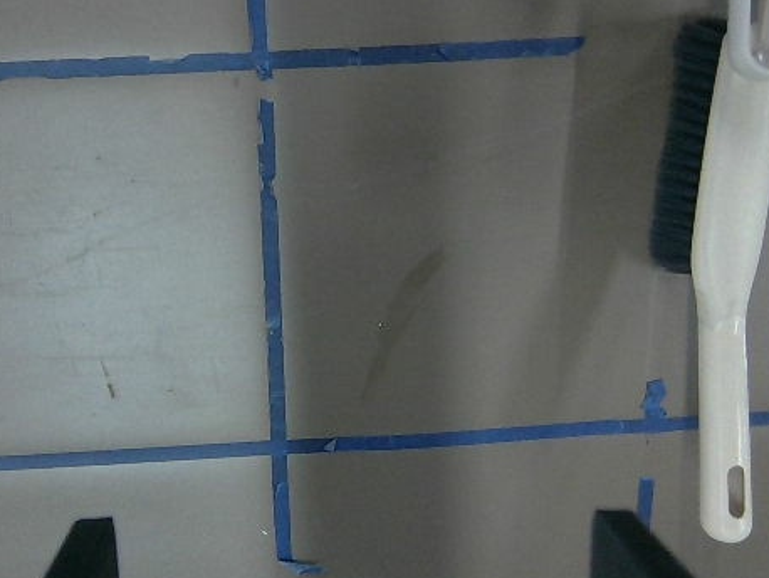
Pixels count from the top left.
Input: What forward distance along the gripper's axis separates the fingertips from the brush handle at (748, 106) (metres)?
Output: 0.258
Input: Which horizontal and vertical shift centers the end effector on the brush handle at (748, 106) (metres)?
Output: 0.224 right; 0.107 up
